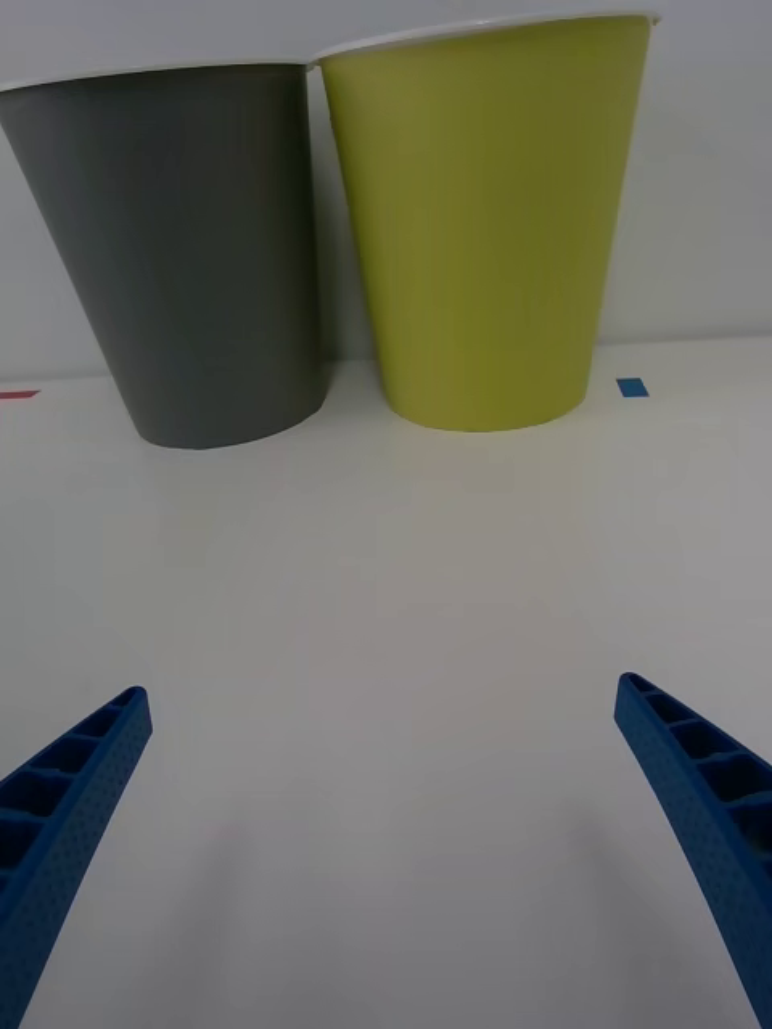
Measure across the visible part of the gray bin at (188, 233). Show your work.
Actual size ≈ 23.0 cm
Edges: (151, 71), (175, 445)
Size in the image = √((175 - 151)² + (445 - 71)²) = 375 px
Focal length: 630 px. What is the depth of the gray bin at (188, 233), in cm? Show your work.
Depth = focal length · actual size / size in the image = 630 · 23.0 / 375 = 38.6 cm
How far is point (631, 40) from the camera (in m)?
0.33
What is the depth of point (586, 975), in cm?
16.6
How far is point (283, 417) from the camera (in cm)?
47.4
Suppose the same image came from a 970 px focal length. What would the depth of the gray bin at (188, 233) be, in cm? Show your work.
Depth = focal length · actual size / size in the image = 970 · 23.0 / 375 = 59.5 cm
